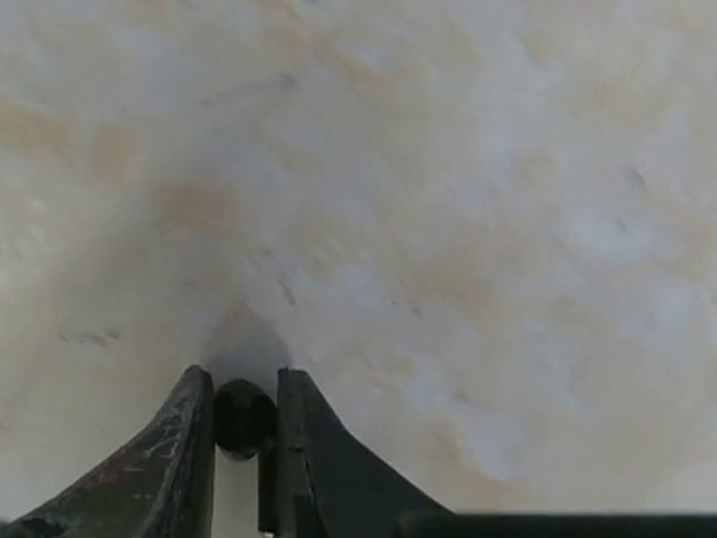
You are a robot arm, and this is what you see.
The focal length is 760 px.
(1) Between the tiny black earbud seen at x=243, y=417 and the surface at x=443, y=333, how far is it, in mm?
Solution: 46
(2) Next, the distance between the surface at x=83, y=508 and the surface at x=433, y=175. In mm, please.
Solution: 101
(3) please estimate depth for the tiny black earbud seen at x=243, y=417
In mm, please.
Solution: 146
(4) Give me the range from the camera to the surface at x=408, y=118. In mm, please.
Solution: 154
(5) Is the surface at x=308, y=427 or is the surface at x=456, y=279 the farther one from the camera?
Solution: surface at x=456, y=279
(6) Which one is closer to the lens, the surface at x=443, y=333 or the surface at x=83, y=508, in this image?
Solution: surface at x=83, y=508
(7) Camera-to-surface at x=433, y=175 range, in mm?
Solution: 157
